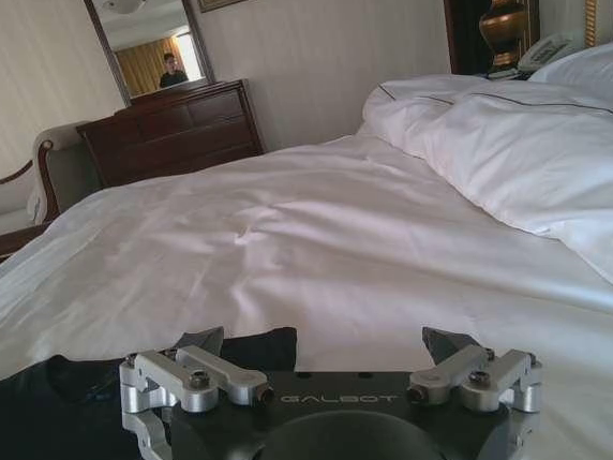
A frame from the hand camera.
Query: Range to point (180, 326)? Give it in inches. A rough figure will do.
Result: 20 in
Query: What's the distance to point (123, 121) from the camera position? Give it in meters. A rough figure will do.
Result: 2.81 m
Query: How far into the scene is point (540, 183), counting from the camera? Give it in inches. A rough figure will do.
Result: 18 in
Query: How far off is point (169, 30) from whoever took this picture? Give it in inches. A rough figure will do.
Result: 119 in
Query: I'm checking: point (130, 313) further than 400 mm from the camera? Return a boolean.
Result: true
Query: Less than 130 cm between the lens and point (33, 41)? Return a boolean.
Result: false
